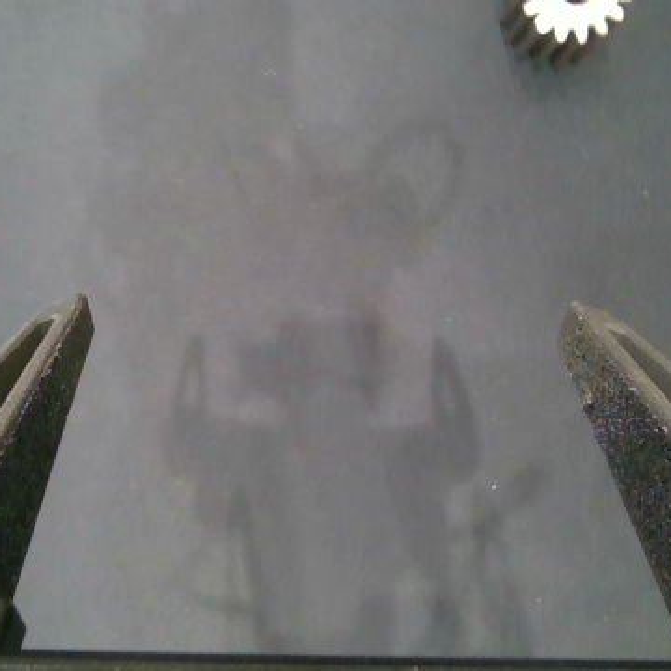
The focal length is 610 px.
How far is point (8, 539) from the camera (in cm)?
8.5
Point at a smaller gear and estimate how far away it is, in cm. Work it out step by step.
Position in the image: (556, 28)
Endpoints: (506, 33), (606, 33)
Size in the image = 606 - 506 = 100 px
Real size ≈ 3.8 cm
Distance = focal length * real size / size in the image = 610 * 3.8 / 100 = 23.2 cm
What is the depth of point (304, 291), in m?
0.261
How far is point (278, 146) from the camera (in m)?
0.259
